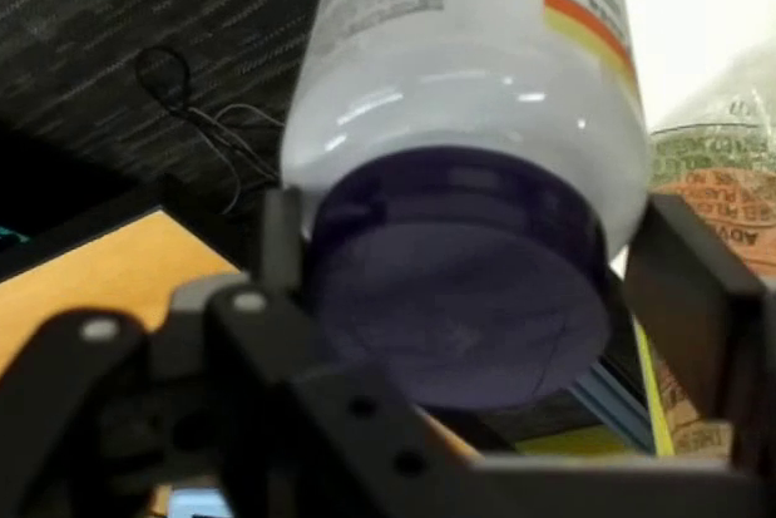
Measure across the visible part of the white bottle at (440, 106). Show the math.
True size ≈ 5.9 cm
Edge pixels: (303, 69), (647, 164)
Size in pixels = √((647 - 303)² + (164 - 69)²) = 357 px
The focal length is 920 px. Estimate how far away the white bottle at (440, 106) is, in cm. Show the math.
Depth = focal length × true size / size in pixels = 920 × 5.9 / 357 = 15.2 cm
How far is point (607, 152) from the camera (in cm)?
14.2
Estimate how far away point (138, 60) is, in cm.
143.1
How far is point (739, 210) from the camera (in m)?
0.312
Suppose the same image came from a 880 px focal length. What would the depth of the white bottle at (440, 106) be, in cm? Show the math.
Depth = focal length × true size / size in pixels = 880 × 5.9 / 357 = 14.5 cm
